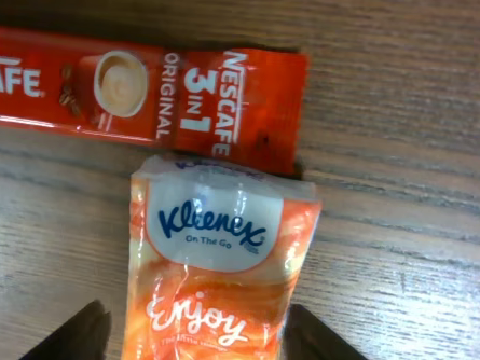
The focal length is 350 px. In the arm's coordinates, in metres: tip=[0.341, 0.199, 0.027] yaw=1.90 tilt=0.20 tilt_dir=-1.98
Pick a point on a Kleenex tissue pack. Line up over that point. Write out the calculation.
Kleenex tissue pack: pixel (224, 285)
Going straight down, the gripper lands at: (197, 304)
Offset right in the picture: about 0.008 m
Offset up in the picture: about 0.007 m
Picture right, in the arm's axes = (cos(yaw), sin(yaw)) = (cos(1.90), sin(1.90)) = (-0.323, 0.946)
Picture up, in the arm's axes = (-sin(yaw), cos(yaw)) = (-0.946, -0.323)
Move = offset right * picture right + offset up * picture up = 0.008 * (-0.323, 0.946) + 0.007 * (-0.946, -0.323) = (-0.009, 0.005) m
Goal = tip + move = (0.341, 0.199) + (-0.009, 0.005) = (0.332, 0.204) m
Distance to move = sqrt((-0.009)^2 + 0.005^2) = 0.010 m
Lined up already (within 0.02 m)? 0.010 < 0.02, so yes
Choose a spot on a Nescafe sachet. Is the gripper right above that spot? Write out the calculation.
Nescafe sachet: pixel (80, 80)
Going straight down, the gripper lands at: (197, 304)
Offset right in the picture: about -0.039 m
Offset up in the picture: about 0.063 m
Picture right, in the arm's axes = (cos(yaw), sin(yaw)) = (cos(1.90), sin(1.90)) = (-0.323, 0.946)
Picture up, in the arm's axes = (-sin(yaw), cos(yaw)) = (-0.946, -0.323)
Move = offset right * picture right + offset up * picture up = -0.039 * (-0.323, 0.946) + 0.063 * (-0.946, -0.323) = (-0.047, -0.057) m
Goal = tip + move = (0.341, 0.199) + (-0.047, -0.057) = (0.294, 0.142) m
Distance to move = sqrt((-0.047)^2 + (-0.057)^2) = 0.074 m
Lined up (within 0.02 m)? 0.074 >= 0.02, so no
